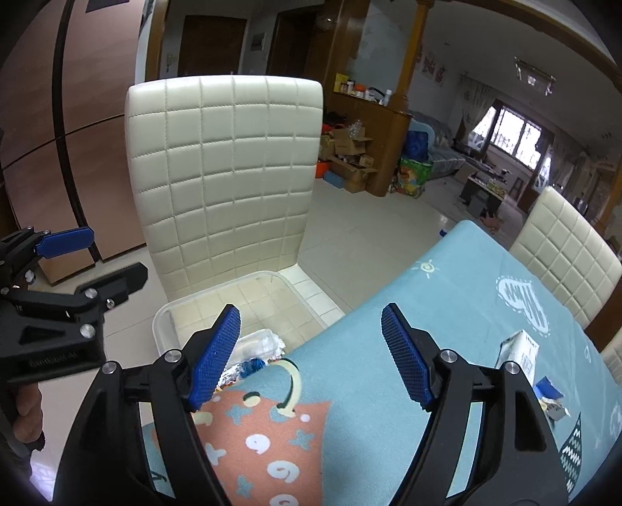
- is the bin at (163,323) further away than 70 cm from cam
- No
- The teal patterned cloth at (447,311) is less than 10 cm from camera, true?
- No
- How far is point (498,240) from where the picture was taken? Give it in cm.
- Approximately 222.2 cm
- What depth does the camera see point (310,442) at? Give it in cm.
- Approximately 13.9 cm
- Distance from camera to point (317,209) minus distance to point (238,213): what is it? Give it in cm.
- Approximately 137.5 cm
- Looking at this photo, what's the depth of point (309,143)? Give it in cm.
- Approximately 47.5 cm
- Between point (238,213) and point (317,209), how far is it? Give it in cm.
- Approximately 141.0 cm
- distance from point (304,263) to the teal patterned cloth at (447,311)? Give it in cm.
- Approximately 115.1 cm
